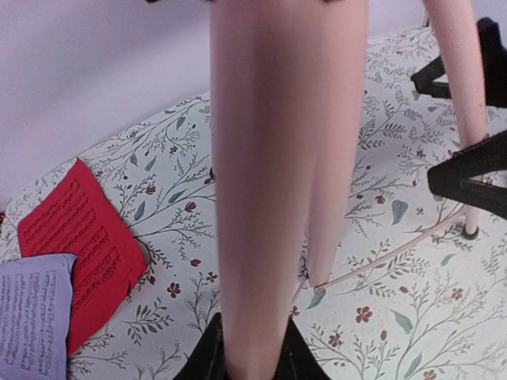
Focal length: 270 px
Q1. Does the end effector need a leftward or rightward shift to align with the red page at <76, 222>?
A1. Left, judging by the image.

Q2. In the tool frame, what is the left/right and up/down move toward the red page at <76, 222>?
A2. The gripper should go 273 mm left and 117 mm down.

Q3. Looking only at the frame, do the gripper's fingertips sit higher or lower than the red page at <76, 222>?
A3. The gripper's fingertips are lower in the frame.

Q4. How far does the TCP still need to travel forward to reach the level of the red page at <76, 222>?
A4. About 236 mm.

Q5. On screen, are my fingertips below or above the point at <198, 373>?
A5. In the shot, the fingertips are above the point at <198, 373>.

